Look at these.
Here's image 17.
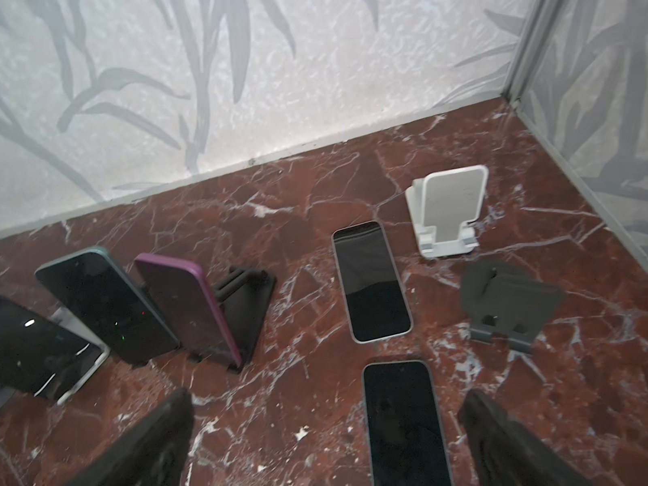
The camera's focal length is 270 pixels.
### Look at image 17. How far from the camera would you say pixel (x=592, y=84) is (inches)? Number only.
14.8

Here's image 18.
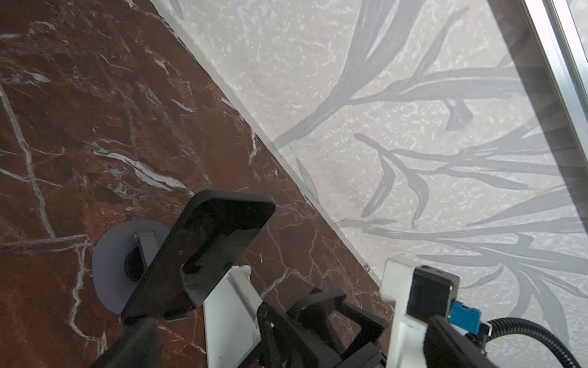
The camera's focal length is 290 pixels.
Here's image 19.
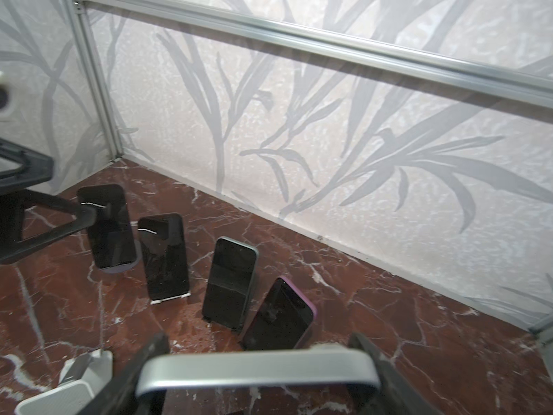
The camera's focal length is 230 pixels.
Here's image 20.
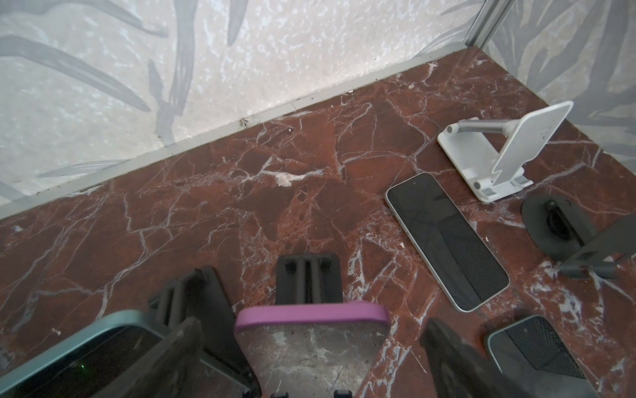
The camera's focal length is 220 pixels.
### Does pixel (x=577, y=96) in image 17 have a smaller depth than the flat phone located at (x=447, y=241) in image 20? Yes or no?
No

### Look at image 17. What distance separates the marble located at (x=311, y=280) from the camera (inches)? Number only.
14.5

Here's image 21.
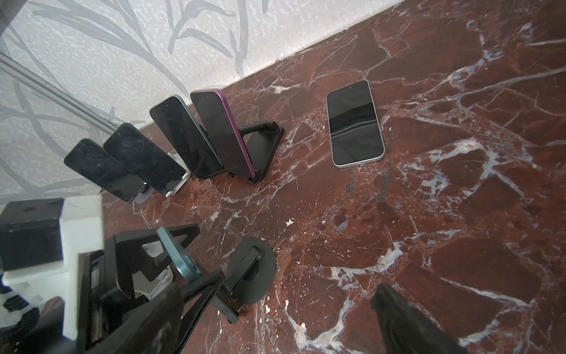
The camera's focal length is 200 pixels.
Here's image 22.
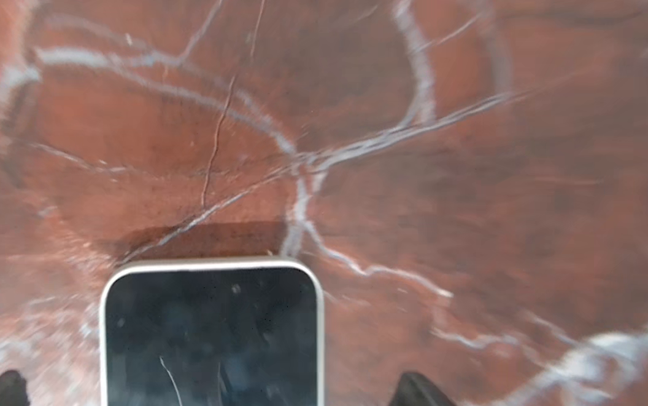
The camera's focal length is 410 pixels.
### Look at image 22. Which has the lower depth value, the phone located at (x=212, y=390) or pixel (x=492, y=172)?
phone located at (x=212, y=390)

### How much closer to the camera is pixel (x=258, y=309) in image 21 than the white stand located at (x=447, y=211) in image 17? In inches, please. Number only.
1.9

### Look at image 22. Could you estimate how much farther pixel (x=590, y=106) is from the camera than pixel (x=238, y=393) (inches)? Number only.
1.6

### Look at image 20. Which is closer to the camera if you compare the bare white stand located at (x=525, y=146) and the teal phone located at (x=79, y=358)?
teal phone

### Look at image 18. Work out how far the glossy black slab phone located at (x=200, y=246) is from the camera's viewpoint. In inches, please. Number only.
8.5

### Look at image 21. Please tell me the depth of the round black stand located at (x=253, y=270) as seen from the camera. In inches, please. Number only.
11.3

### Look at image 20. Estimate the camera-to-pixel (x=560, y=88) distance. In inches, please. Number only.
15.2

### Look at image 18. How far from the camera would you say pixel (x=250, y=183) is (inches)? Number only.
17.4

